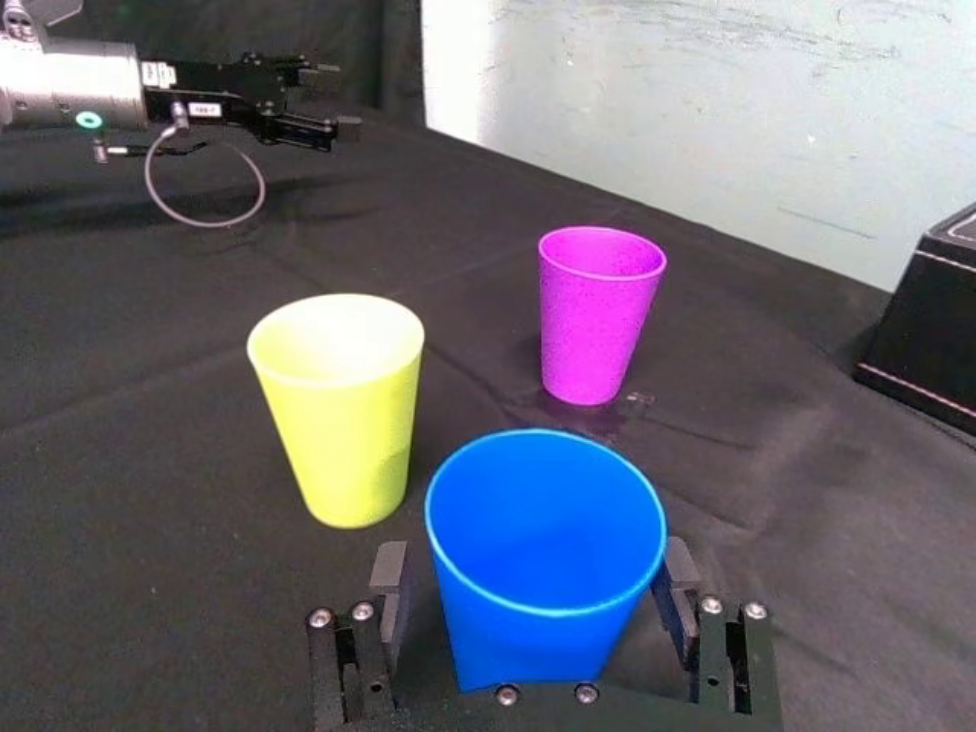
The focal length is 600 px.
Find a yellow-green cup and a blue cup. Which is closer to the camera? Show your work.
Yellow-green cup: at (333, 357), depth ≈ 24.9 cm
Blue cup: at (546, 529), depth ≈ 19.0 cm
Comparison: 19.0 < 24.9
Closer to the camera: blue cup
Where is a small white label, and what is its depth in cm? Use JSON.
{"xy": [199, 110], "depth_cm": 43.0}
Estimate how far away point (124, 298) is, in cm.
39.9
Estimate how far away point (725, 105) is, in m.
0.774
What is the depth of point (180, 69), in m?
0.432
